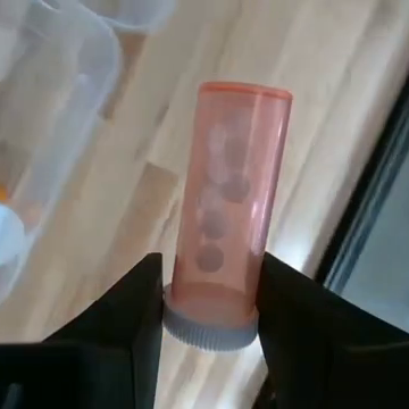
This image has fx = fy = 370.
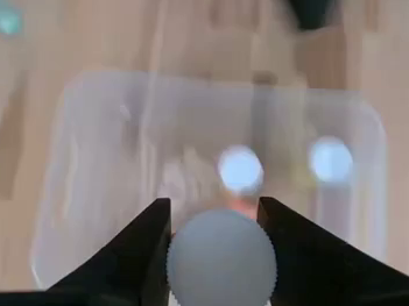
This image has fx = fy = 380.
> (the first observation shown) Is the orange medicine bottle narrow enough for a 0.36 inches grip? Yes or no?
No
